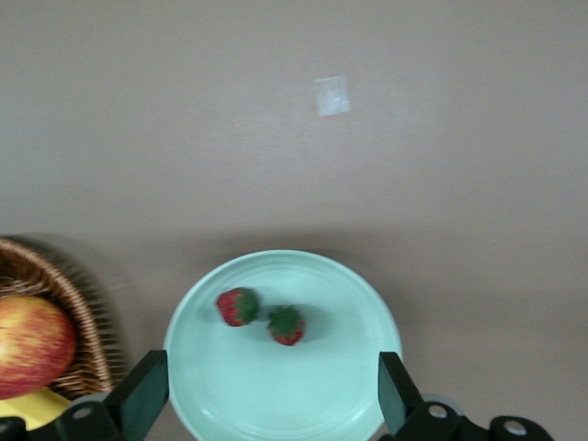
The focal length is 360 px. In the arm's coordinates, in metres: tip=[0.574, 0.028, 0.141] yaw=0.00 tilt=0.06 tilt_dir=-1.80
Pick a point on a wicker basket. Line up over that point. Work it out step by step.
Wicker basket: pixel (28, 273)
Where the gripper would land: (287, 273)
Gap right in the image: about -0.219 m
Gap up in the image: about 0.004 m
Image right, in the arm's axes = (cos(yaw), sin(yaw)) = (cos(0.00), sin(0.00)) = (1.000, 0.000)
Image up, in the arm's axes = (-sin(yaw), cos(yaw)) = (0.000, 1.000)
Move = gap right * image right + gap up * image up = -0.219 * (1.000, 0.000) + 0.004 * (0.000, 1.000) = (-0.219, 0.004) m
Target = tip + move = (0.574, 0.028) + (-0.219, 0.004) = (0.355, 0.032) m
Length of the move = sqrt((-0.219)^2 + 0.004^2) = 0.219 m
Already lined up (within 0.02 m)? 0.219 >= 0.02, so no
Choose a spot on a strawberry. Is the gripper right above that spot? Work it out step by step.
Strawberry: pixel (237, 305)
Where the gripper would land: (287, 273)
Gap right in the image: about -0.039 m
Gap up in the image: about -0.019 m
Image right, in the arm's axes = (cos(yaw), sin(yaw)) = (cos(0.00), sin(0.00)) = (1.000, 0.000)
Image up, in the arm's axes = (-sin(yaw), cos(yaw)) = (0.000, 1.000)
Move = gap right * image right + gap up * image up = -0.039 * (1.000, 0.000) + (-0.019) * (0.000, 1.000) = (-0.039, -0.019) m
Target = tip + move = (0.574, 0.028) + (-0.039, -0.019) = (0.535, 0.009) m
Length of the move = sqrt((-0.039)^2 + (-0.019)^2) = 0.043 m
Lined up (within 0.02 m)? 0.043 >= 0.02, so no
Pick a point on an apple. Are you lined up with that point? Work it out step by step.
Apple: pixel (38, 333)
Where the gripper would land: (287, 273)
Gap right in the image: about -0.180 m
Gap up in the image: about -0.028 m
Image right, in the arm's axes = (cos(yaw), sin(yaw)) = (cos(0.00), sin(0.00)) = (1.000, 0.000)
Image up, in the arm's axes = (-sin(yaw), cos(yaw)) = (0.000, 1.000)
Move = gap right * image right + gap up * image up = -0.180 * (1.000, 0.000) + (-0.028) * (0.000, 1.000) = (-0.180, -0.028) m
Target = tip + move = (0.574, 0.028) + (-0.180, -0.028) = (0.394, 0.000) m
Length of the move = sqrt((-0.180)^2 + (-0.028)^2) = 0.182 m
Lined up (within 0.02 m)? 0.182 >= 0.02, so no
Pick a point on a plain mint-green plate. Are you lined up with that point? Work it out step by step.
Plain mint-green plate: pixel (242, 386)
Where the gripper would land: (287, 273)
Gap right in the image: about -0.043 m
Gap up in the image: about -0.105 m
Image right, in the arm's axes = (cos(yaw), sin(yaw)) = (cos(0.00), sin(0.00)) = (1.000, 0.000)
Image up, in the arm's axes = (-sin(yaw), cos(yaw)) = (0.000, 1.000)
Move = gap right * image right + gap up * image up = -0.043 * (1.000, 0.000) + (-0.105) * (0.000, 1.000) = (-0.043, -0.105) m
Target = tip + move = (0.574, 0.028) + (-0.043, -0.105) = (0.531, -0.077) m
Length of the move = sqrt((-0.043)^2 + (-0.105)^2) = 0.113 m
Lined up (within 0.02 m)? 0.113 >= 0.02, so no
